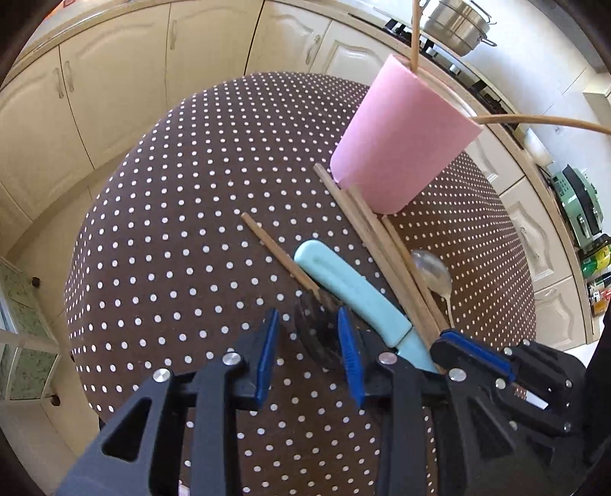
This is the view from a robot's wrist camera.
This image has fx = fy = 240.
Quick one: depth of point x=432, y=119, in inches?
4.1
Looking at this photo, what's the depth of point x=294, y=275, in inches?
5.4
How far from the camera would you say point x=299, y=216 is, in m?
0.157
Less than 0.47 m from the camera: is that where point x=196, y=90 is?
no
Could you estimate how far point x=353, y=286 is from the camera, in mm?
143
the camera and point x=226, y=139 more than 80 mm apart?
yes
